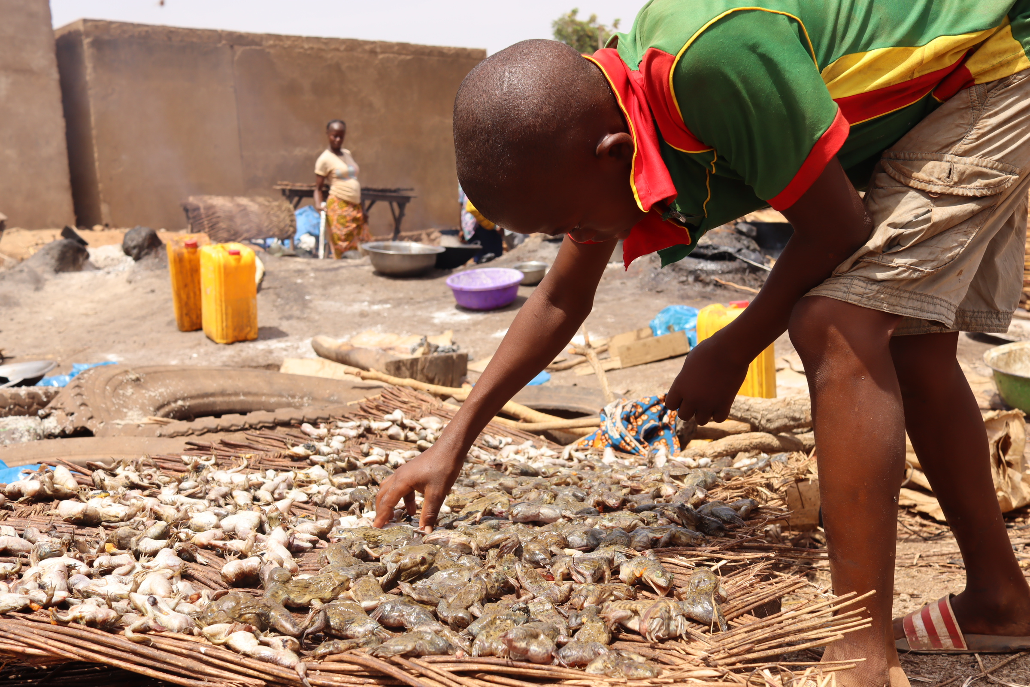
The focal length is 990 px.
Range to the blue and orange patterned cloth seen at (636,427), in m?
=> 3.005
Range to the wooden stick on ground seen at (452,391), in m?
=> 3.594
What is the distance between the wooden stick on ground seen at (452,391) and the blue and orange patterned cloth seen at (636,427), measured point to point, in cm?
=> 84.1
